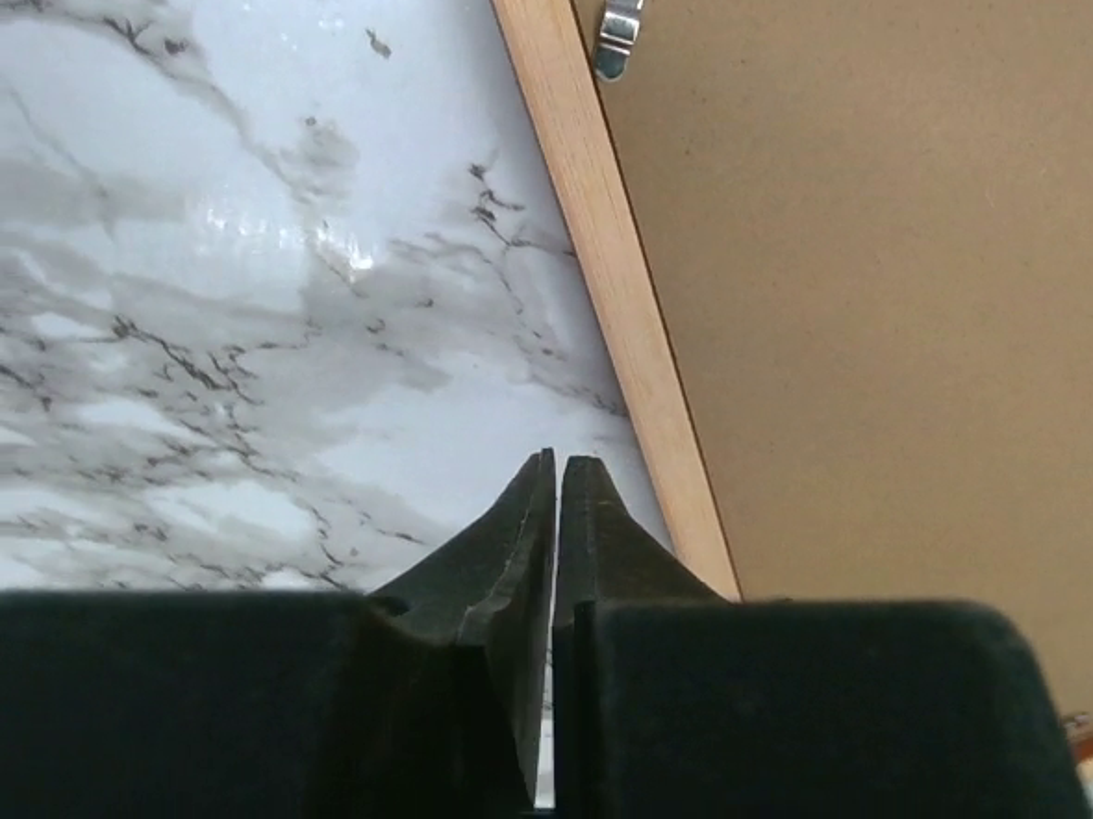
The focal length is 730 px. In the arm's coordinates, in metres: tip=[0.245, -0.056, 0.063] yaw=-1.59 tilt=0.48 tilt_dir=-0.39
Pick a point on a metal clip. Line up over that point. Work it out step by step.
Metal clip: pixel (621, 19)
Going straight down, the gripper lands at: (538, 376)
Error right in the image ≈ 0.018 m
Error up in the image ≈ 0.085 m
Image right, in the arm's axes = (cos(yaw), sin(yaw)) = (cos(-1.59), sin(-1.59)) = (-0.019, -1.000)
Image up, in the arm's axes = (-sin(yaw), cos(yaw)) = (1.000, -0.019)
Move = error right × image right + error up × image up = 0.018 × (-0.019, -1.000) + 0.085 × (1.000, -0.019) = (0.085, -0.020) m
Goal = tip + move = (0.245, -0.056) + (0.085, -0.020) = (0.330, -0.076) m
Length of the move = √(0.085² + (-0.020)²) = 0.087 m
Lined up already (within 0.02 m)? 0.087 ≥ 0.02, so no
